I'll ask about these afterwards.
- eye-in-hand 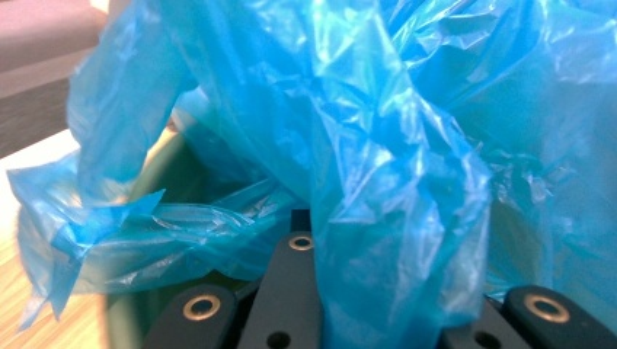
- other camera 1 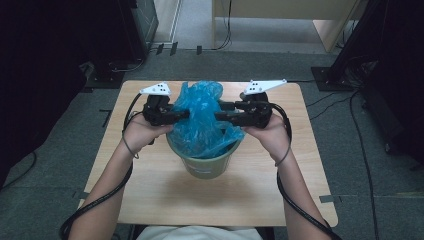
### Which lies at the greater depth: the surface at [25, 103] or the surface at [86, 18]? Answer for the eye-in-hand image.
The surface at [86, 18].

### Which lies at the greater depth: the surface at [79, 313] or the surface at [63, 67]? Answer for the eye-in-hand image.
The surface at [63, 67].

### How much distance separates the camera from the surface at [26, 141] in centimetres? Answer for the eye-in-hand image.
116 centimetres.

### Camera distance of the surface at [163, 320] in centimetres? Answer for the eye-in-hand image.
6 centimetres.

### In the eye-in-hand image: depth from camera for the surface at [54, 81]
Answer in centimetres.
140 centimetres.

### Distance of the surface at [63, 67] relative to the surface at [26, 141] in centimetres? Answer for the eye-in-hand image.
51 centimetres.

